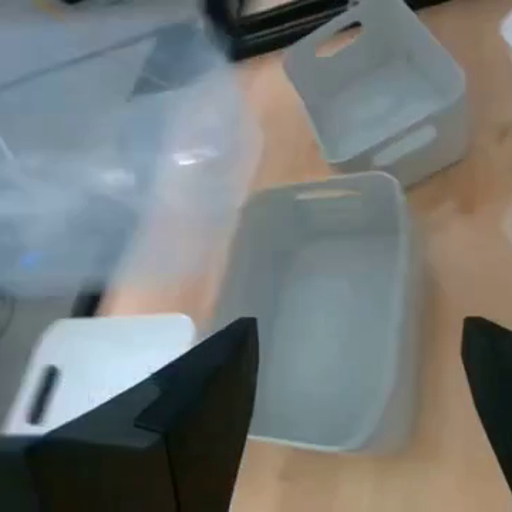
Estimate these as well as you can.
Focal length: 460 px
**distance from fingertips to the grey-blue basket at [323, 313]? Answer in a sentence.**
Distance is 304 mm.

